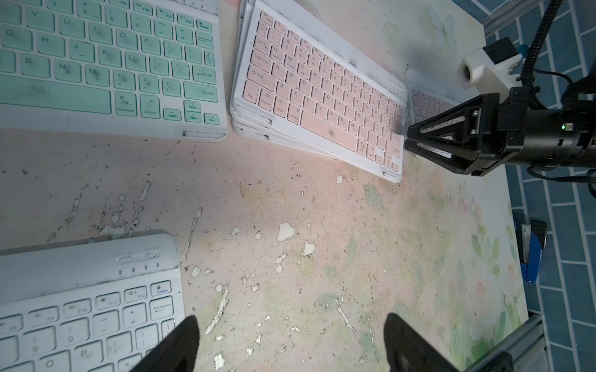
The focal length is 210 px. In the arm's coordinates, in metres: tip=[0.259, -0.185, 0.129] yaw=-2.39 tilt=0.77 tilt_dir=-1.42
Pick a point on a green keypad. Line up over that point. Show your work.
Green keypad: pixel (67, 70)
Spot straight below the gripper: (234, 267)
Gap right in the image: about -0.128 m
Gap up in the image: about 0.146 m
Image right, in the arm's axes = (cos(yaw), sin(yaw)) = (cos(-2.39), sin(-2.39)) = (-0.731, -0.683)
Image up, in the arm's axes = (-sin(yaw), cos(yaw)) = (0.683, -0.731)
Move = gap right * image right + gap up * image up = -0.128 * (-0.731, -0.683) + 0.146 * (0.683, -0.731) = (0.193, -0.019) m
Goal = tip + move = (0.259, -0.185) + (0.193, -0.019) = (0.452, -0.204) m
Length of the move = sqrt(0.193^2 + (-0.019)^2) = 0.194 m
Lined up to begin with (within 0.02 m)? 0.194 >= 0.02, so no
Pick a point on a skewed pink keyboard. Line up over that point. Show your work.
Skewed pink keyboard: pixel (296, 84)
Spot straight below the gripper: (234, 267)
Gap right in the image: about 0.058 m
Gap up in the image: about 0.182 m
Image right, in the arm's axes = (cos(yaw), sin(yaw)) = (cos(-2.39), sin(-2.39)) = (-0.731, -0.683)
Image up, in the arm's axes = (-sin(yaw), cos(yaw)) = (0.683, -0.731)
Move = gap right * image right + gap up * image up = 0.058 * (-0.731, -0.683) + 0.182 * (0.683, -0.731) = (0.082, -0.173) m
Goal = tip + move = (0.259, -0.185) + (0.082, -0.173) = (0.341, -0.358) m
Length of the move = sqrt(0.082^2 + (-0.173)^2) = 0.191 m
Lined up to begin with (within 0.02 m)? 0.191 >= 0.02, so no
